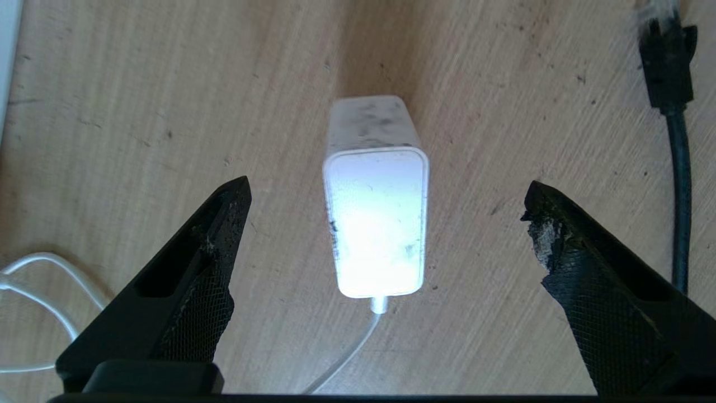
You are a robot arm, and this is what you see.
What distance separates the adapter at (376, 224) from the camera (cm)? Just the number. 10.1
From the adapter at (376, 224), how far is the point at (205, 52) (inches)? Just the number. 3.9
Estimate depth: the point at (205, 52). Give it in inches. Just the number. 5.6
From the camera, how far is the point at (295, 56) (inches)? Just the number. 5.5
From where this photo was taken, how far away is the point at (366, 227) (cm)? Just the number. 10.2
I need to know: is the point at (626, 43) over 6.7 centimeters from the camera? yes
